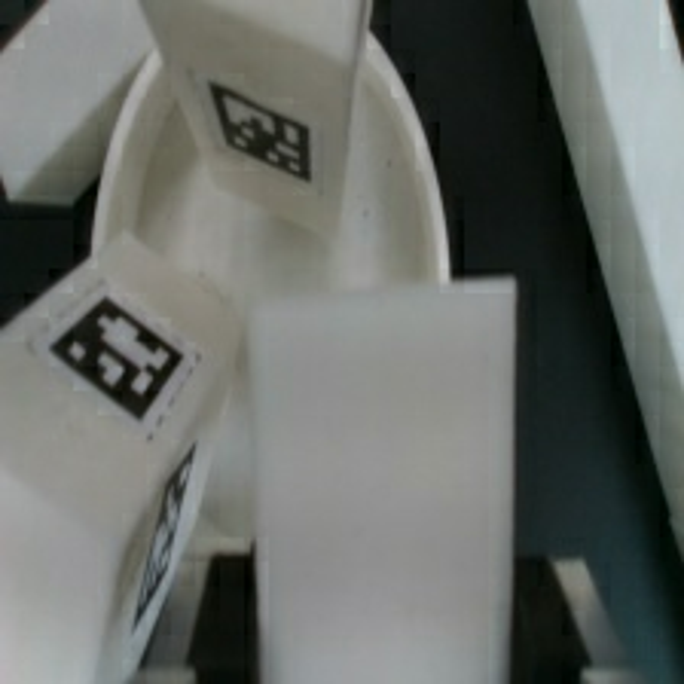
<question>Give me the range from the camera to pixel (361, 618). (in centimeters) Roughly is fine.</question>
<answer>Its depth is about 7cm.</answer>
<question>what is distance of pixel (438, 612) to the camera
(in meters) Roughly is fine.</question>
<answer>Roughly 0.07m from the viewpoint.</answer>
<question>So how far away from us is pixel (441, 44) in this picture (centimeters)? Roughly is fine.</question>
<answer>It's about 16cm away.</answer>
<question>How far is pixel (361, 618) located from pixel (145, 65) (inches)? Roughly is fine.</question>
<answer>4in</answer>
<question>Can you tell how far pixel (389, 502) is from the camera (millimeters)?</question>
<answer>72mm.</answer>
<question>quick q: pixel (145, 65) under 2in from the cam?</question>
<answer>Nope.</answer>
